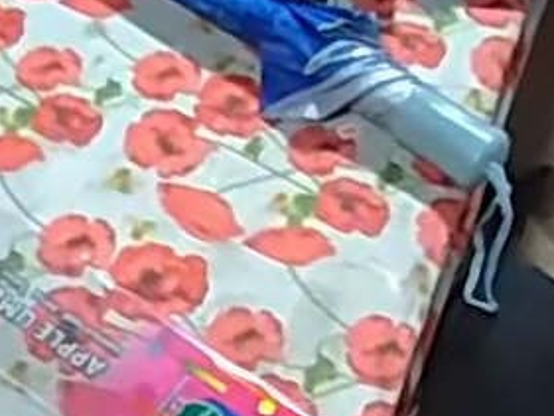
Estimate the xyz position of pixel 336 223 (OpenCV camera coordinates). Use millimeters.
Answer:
(32, 9, 650)

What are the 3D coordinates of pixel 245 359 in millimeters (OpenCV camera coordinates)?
(-16, 77, 598)

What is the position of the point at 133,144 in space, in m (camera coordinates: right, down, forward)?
(-0.083, -0.036, 0.678)

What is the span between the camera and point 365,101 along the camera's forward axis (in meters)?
0.676

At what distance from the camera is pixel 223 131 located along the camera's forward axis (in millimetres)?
684

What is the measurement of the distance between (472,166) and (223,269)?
147 millimetres

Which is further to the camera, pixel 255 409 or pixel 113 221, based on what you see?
pixel 113 221

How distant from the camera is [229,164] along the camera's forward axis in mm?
669

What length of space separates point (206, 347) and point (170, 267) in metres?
0.051

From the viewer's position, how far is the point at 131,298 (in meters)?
0.615

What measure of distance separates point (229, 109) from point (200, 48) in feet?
0.178

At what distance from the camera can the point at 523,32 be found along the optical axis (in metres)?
0.756

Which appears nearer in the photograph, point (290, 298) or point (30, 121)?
point (290, 298)

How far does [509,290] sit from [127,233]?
226 millimetres

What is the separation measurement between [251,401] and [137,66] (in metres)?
0.237

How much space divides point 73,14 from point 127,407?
0.277 meters

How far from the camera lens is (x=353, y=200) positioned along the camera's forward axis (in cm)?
65.7

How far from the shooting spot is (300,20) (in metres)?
0.682

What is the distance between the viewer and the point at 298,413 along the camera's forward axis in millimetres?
585

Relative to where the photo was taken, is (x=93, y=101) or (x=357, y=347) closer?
(x=357, y=347)

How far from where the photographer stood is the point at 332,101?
679 mm
